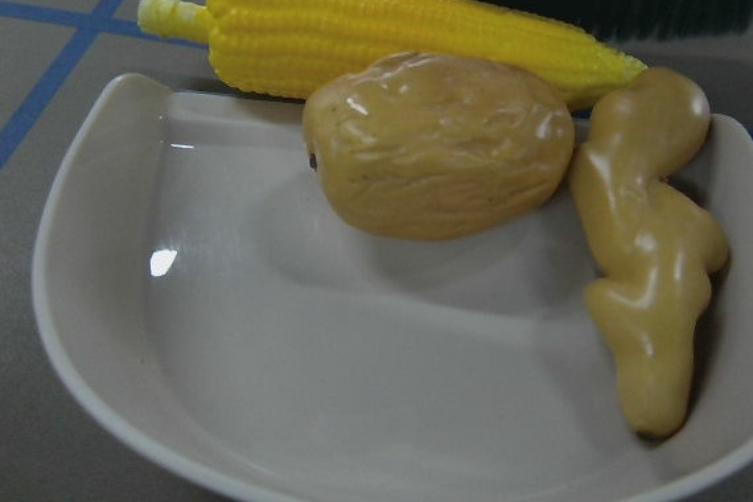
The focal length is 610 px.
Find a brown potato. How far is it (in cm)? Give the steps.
Position in the image: (430, 145)
Endpoints: (305, 136), (568, 159)
Size in pixels = √((568 − 305)² + (159 − 136)²) = 264 px
Physical size ≈ 8.8 cm
Depth = focal length × physical size / size in pixels = 610 × 8.8 / 264 = 20.3 cm
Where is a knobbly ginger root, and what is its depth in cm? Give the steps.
Position in the image: (655, 245)
Endpoints: (630, 85), (677, 428)
Size in pixels = √((677 − 630)² + (428 − 85)²) = 346 px
Physical size ≈ 11.5 cm
Depth = focal length × physical size / size in pixels = 610 × 11.5 / 346 = 20.3 cm
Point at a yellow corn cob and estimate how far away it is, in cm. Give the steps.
Position in the image: (283, 32)
Endpoints: (139, 15), (632, 76)
Size in pixels = √((632 − 139)² + (76 − 15)²) = 497 px
Physical size ≈ 19.3 cm
Depth = focal length × physical size / size in pixels = 610 × 19.3 / 497 = 23.7 cm
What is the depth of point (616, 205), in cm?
20.3
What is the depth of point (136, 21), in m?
0.285
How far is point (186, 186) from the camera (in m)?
0.232
